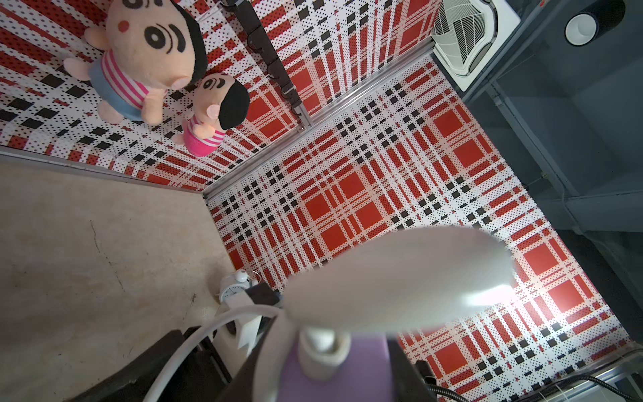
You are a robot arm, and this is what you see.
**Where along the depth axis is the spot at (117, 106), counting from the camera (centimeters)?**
33.0 centimeters

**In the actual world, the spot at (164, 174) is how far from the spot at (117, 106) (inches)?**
15.2 inches

